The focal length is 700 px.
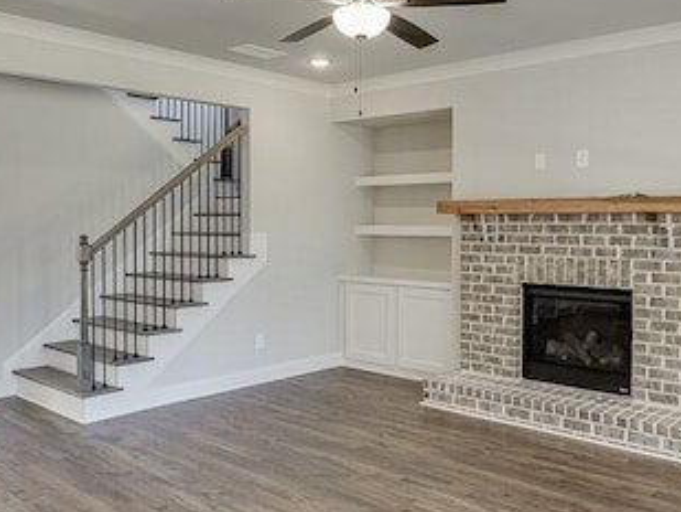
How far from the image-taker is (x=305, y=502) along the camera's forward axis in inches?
147

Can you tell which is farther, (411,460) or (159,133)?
(159,133)

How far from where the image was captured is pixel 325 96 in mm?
6978

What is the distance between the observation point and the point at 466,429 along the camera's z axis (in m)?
5.06

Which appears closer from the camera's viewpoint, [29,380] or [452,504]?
[452,504]

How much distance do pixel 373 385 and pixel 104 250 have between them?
272 centimetres

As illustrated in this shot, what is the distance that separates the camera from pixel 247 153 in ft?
20.7

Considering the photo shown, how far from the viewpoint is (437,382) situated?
5.66 metres

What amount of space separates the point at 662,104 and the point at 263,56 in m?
3.06

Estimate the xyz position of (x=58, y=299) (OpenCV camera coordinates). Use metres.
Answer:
(-2.46, 0.37, 6.08)

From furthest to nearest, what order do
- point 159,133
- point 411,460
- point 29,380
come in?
point 159,133, point 29,380, point 411,460

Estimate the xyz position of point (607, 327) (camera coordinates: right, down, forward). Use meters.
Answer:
(1.95, 0.52, 5.24)

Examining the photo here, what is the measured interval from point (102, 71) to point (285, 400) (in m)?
2.96

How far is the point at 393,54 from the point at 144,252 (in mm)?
2971

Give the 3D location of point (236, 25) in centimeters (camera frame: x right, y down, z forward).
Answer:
(-73, -161, 484)

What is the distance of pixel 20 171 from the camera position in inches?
226

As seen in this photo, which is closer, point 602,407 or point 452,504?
point 452,504

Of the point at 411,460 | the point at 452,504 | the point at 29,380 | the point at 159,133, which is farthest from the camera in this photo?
the point at 159,133

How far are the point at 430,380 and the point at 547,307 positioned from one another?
3.56ft

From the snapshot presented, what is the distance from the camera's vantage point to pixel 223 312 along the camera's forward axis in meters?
6.07

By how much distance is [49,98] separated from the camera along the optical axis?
19.2 ft

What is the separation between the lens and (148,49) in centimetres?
550

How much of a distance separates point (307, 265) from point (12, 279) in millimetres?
2619
